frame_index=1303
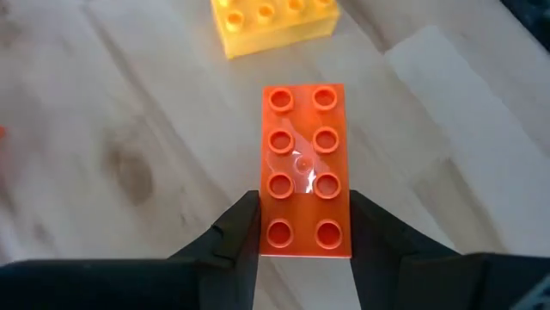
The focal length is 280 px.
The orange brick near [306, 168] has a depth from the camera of 9.7 cm.
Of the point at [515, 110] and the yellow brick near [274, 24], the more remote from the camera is the point at [515, 110].
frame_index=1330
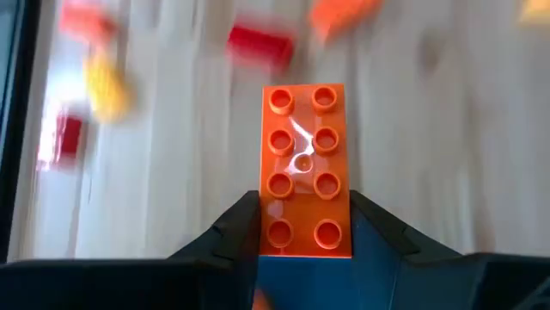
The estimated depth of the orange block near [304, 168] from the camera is 9.8 cm.
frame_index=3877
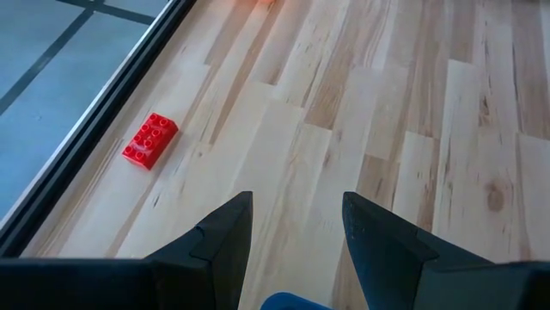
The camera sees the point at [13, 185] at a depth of 123.0 cm.
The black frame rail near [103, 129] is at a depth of 34.8 cm.
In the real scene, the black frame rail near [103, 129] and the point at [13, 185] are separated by 131.1 cm, point to point.
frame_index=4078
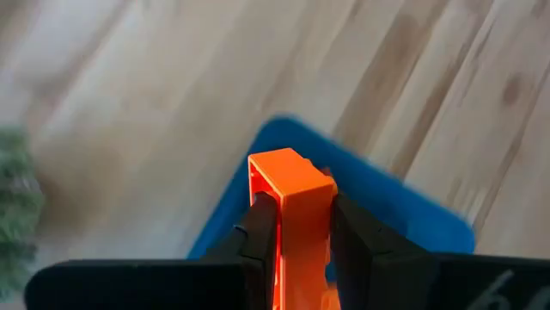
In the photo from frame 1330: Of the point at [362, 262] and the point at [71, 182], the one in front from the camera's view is the point at [362, 262].
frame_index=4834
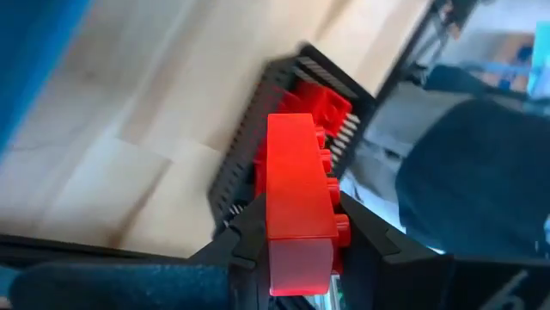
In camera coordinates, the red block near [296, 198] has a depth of 8.9 cm.
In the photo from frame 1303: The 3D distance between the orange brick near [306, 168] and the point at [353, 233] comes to 2.6 cm.
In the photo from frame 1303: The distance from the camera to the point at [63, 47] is 15.2 cm.
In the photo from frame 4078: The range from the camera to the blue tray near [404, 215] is 26.0 cm.
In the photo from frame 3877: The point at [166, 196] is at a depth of 31.0 cm.
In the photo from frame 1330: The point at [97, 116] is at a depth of 32.4 cm.
